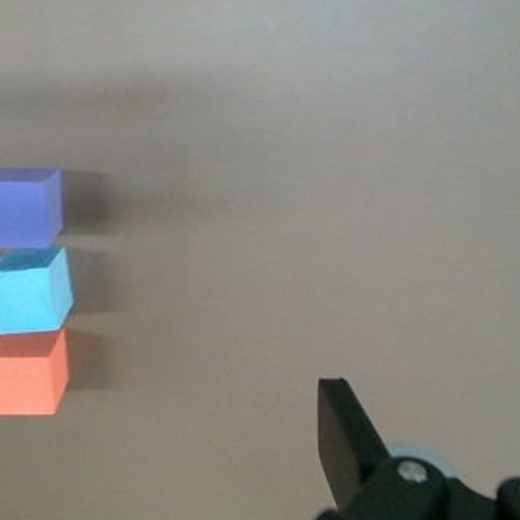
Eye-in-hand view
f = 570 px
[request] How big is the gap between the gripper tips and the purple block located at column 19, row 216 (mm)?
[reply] 360 millimetres, roughly.
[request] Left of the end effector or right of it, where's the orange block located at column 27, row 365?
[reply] From what I can see, left.
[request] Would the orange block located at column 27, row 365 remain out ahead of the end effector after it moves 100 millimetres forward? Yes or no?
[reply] yes
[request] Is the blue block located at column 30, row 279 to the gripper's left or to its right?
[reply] Left, as far as I can tell.
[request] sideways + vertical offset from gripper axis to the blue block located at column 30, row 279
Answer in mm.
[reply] The sideways and vertical offset from the gripper's axis to the blue block located at column 30, row 279 is 128 millimetres to the left and 66 millimetres down.
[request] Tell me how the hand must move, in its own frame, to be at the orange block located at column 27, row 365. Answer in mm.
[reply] It's 137 millimetres to the left, 153 millimetres down and 353 millimetres forward.
